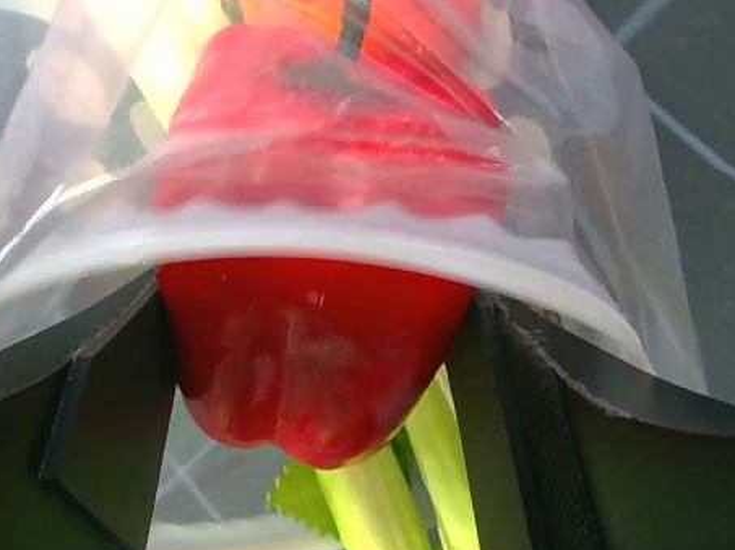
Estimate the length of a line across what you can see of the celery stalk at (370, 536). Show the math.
Actual size ≈ 2.1 cm
Edges: (344, 547), (420, 518)
Apparent size = √((420 - 344)² + (547 - 518)²) = 81 px
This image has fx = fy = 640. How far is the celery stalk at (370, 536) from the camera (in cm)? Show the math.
Depth = focal length × actual size / apparent size = 640 × 2.1 / 81 = 16.6 cm
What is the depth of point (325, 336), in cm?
11.0
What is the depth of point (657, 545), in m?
0.06
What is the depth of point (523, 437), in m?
0.09
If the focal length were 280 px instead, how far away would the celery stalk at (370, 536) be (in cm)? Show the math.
Depth = focal length × actual size / apparent size = 280 × 2.1 / 81 = 7.3 cm
